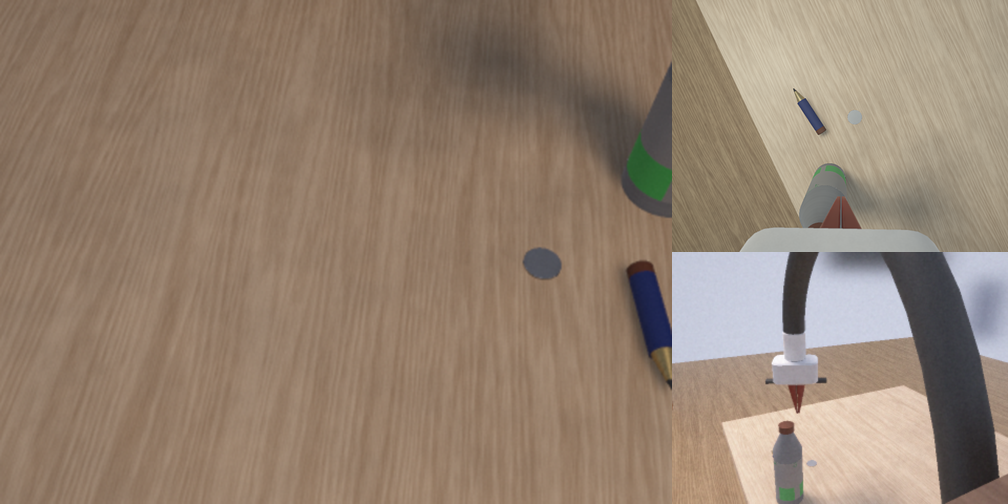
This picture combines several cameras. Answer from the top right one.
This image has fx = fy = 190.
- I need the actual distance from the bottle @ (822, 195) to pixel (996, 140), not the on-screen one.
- 32.3 cm
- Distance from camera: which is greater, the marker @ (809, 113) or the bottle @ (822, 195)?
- the marker
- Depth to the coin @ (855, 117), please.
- 32.2 cm
